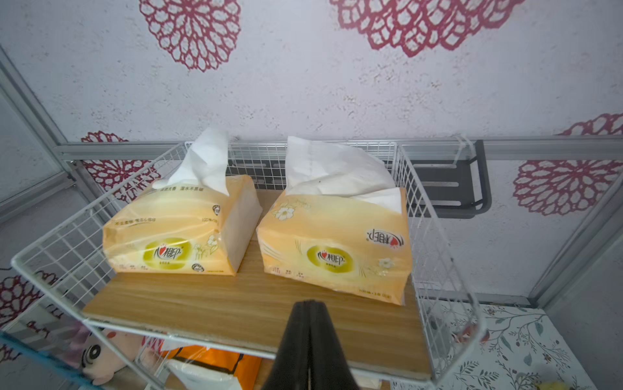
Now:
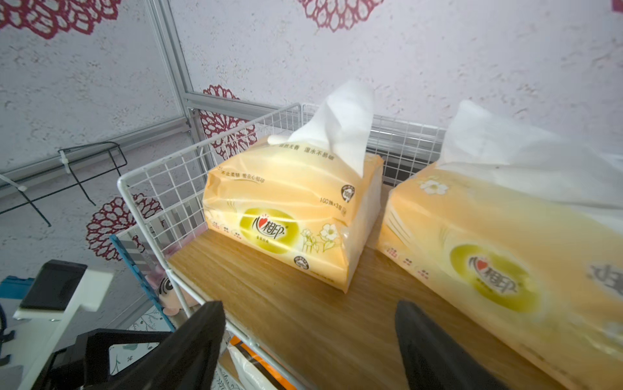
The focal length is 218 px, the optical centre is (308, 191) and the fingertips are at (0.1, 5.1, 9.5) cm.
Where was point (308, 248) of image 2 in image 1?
[200, 256]
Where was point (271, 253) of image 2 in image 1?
[174, 270]
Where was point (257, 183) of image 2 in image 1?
[150, 223]
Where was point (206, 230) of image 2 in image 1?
[115, 275]
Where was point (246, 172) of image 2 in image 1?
[138, 217]
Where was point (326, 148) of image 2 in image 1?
[197, 183]
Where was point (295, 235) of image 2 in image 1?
[189, 250]
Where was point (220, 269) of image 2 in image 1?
[135, 298]
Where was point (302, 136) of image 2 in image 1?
[177, 179]
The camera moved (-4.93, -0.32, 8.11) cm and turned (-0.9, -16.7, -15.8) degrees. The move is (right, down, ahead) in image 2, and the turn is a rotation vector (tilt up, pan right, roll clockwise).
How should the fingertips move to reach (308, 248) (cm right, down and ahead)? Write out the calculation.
Same point in image 1: (200, 256)
Lens distortion: small
With the camera's turn undone = (200, 256) rotated by (0.9, 16.7, 15.8) degrees = (259, 226)
Parallax in x = 259 - 308 = -49 px
Pixels from centre = 259 - 308 = -49 px
Depth = (focal length * move right - pixels from centre * move ahead) / parallax = (218 * (-4.93) - (-49) * 8.11) / (-49) = (-1074.74 - (-397.39)) / (-49) = -677.35 / (-49) = 13.8 cm
Right of the camera ≈ 0.0 cm
Down from the camera ≈ 3.3 cm
Offset = (right, down, depth) - fingertips = (0.0, 3.3, 13.8) - (0.1, 5.1, 9.5) = (-0.1, -1.8, 4.3) cm
Between the fingers? no
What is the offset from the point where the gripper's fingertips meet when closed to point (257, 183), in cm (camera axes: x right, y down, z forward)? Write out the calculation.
Same point in image 1: (150, 223)
Lens distortion: small
With the camera's turn undone = (150, 223) rotated by (0.9, 16.7, 15.8) degrees = (230, 185)
Parallax in x = 230 - 257 = -27 px
Pixels from centre = 230 - 308 = -78 px
Depth = (focal length * move right - pixels from centre * move ahead) / parallax = (218 * (-4.93) - (-78) * 8.11) / (-27) = (-1074.74 - (-632.58)) / (-27) = -442.16 / (-27) = 16.4 cm
Right of the camera = (x - centre x) * depth / focal length = (257 - 308) * 16.4 / 218 = -3.8 cm
Down from the camera = (y - centre y) * depth / focal length = (183 - 191) * 16.4 / 218 = -0.6 cm
Offset = (right, down, depth) - fingertips = (-3.8, -0.6, 16.4) - (0.1, 5.1, 9.5) = (-3.9, -5.7, 6.9) cm
Between the fingers? no
